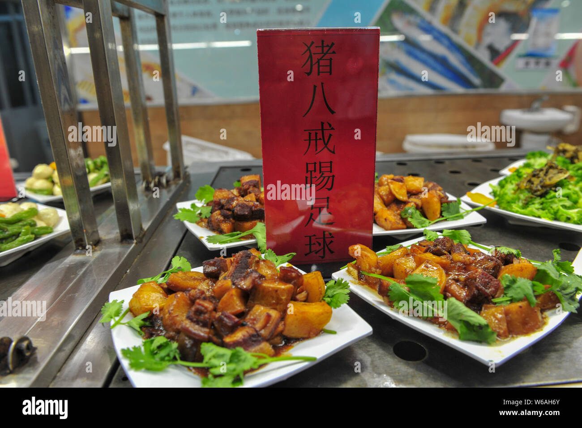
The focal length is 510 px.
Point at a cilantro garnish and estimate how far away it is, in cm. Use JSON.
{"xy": [211, 360], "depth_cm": 33.1}
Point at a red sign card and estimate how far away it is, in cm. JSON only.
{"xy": [318, 139], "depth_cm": 45.7}
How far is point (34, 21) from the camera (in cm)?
46.5
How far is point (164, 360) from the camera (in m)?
0.341
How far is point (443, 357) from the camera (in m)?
0.374
